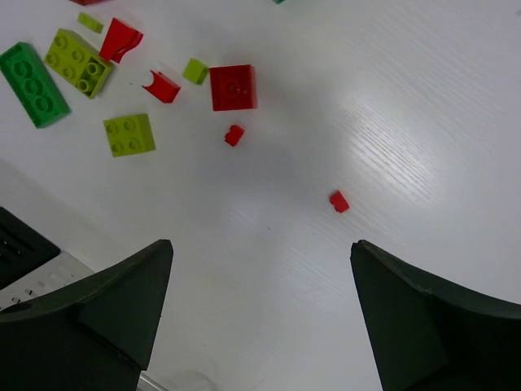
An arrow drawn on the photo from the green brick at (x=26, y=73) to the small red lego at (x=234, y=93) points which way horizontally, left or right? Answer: right
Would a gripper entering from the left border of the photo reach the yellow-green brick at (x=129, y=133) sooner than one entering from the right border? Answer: yes
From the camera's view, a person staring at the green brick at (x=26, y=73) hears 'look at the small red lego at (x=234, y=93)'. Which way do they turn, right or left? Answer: right
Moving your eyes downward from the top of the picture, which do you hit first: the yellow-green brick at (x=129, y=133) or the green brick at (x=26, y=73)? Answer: the green brick
